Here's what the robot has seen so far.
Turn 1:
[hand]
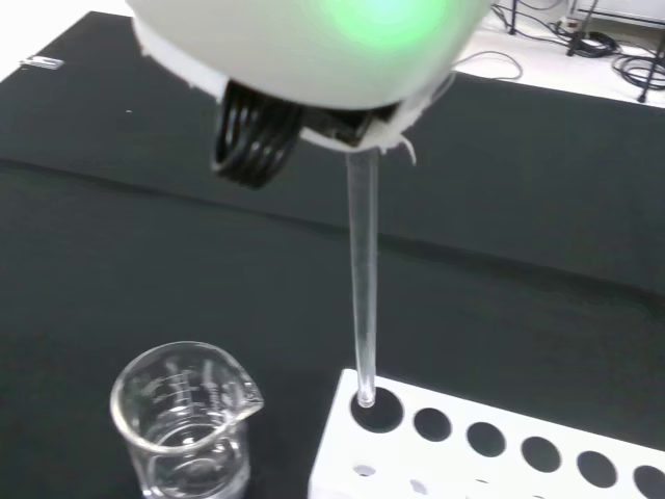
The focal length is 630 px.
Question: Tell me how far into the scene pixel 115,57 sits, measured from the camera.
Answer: 77 cm

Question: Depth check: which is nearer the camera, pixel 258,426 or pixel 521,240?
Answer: Pixel 258,426

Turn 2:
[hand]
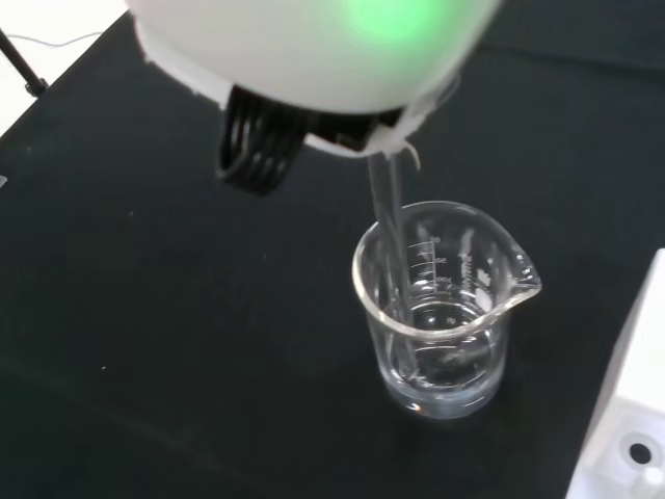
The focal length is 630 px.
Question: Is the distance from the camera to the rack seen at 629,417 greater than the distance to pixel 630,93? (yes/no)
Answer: No

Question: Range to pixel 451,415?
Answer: 31 cm

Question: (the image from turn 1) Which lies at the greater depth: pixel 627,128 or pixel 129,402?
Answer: Pixel 627,128

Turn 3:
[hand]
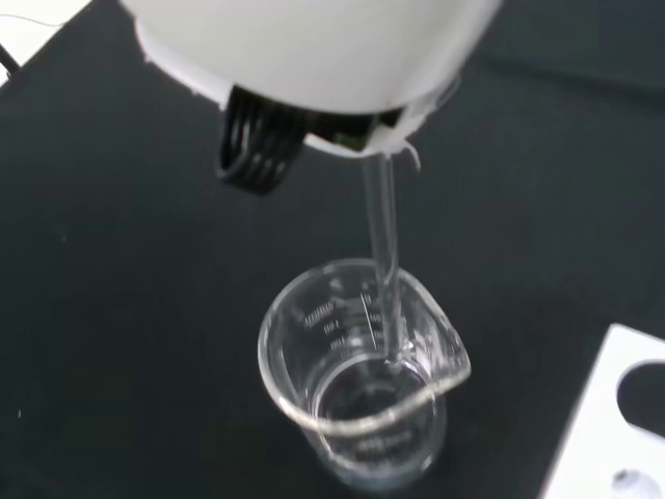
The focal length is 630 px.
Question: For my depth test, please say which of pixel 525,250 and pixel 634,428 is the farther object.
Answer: Pixel 525,250

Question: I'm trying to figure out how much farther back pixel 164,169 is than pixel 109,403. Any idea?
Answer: 9 cm

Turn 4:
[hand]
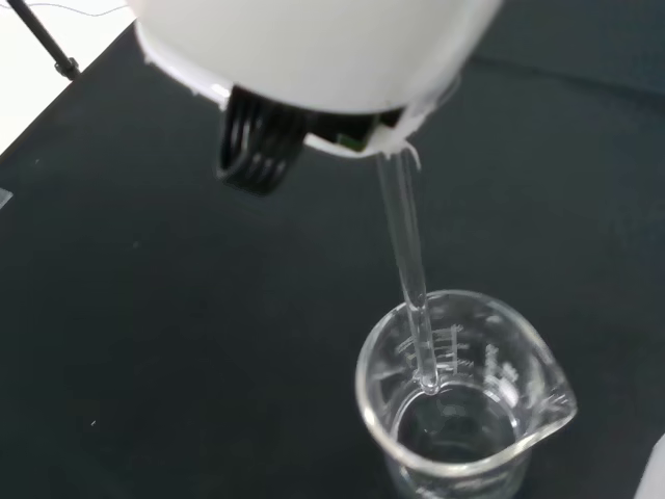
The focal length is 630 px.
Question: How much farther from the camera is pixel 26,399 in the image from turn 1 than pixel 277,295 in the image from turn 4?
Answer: 6 cm

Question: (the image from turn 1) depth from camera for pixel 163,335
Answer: 48 cm

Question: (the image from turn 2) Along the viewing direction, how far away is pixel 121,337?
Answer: 38 cm

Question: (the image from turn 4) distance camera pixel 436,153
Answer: 41 cm

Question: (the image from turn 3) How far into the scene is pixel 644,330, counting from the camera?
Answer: 31 cm

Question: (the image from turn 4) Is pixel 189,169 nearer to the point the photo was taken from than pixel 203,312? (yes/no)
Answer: No

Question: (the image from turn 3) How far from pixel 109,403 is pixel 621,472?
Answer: 25 cm

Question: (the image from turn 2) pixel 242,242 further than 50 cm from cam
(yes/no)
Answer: No

